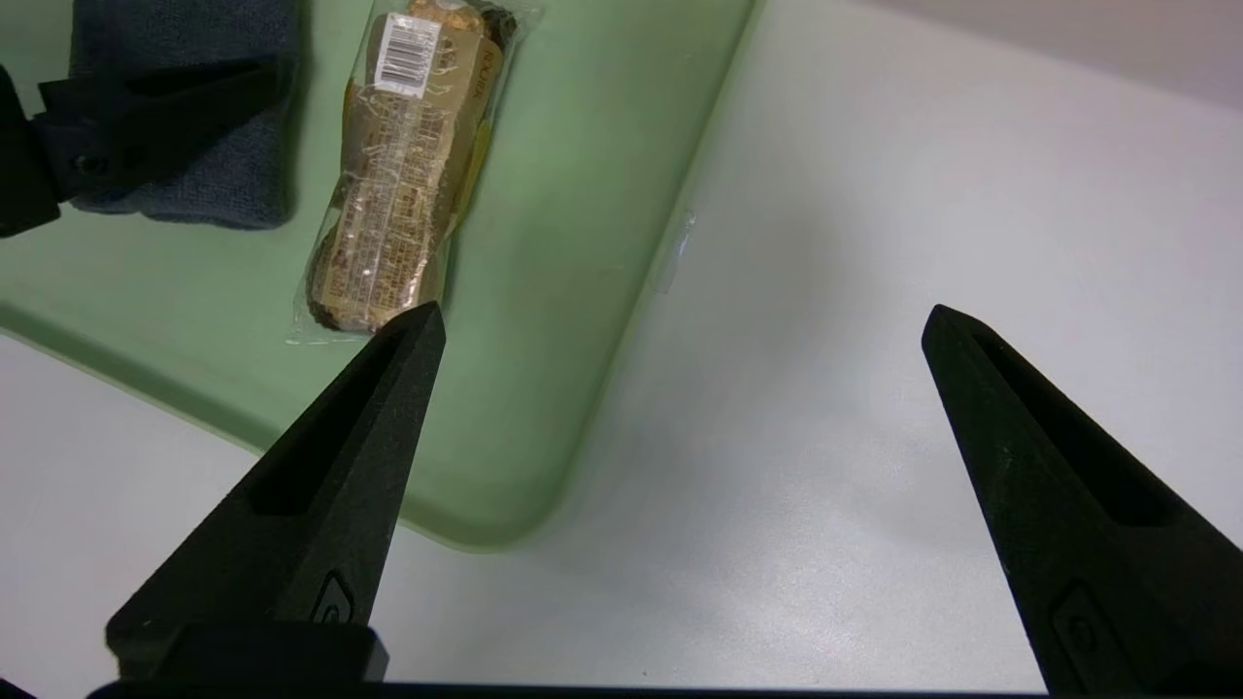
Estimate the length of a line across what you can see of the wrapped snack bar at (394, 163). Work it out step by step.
Actual size ≈ 4.3 cm
Opposite edges: (341, 151), (475, 182)
Size in the image = √((475 - 341)² + (182 - 151)²) = 138 px
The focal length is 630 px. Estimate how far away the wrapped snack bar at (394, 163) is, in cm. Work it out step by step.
Depth = focal length × actual size / size in the image = 630 × 4.3 / 138 = 19.6 cm
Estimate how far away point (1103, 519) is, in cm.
6.8
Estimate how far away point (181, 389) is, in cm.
24.8
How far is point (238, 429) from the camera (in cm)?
24.2
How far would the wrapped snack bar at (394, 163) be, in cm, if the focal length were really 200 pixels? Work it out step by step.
Depth = focal length × actual size / size in the image = 200 × 4.3 / 138 = 6.2 cm
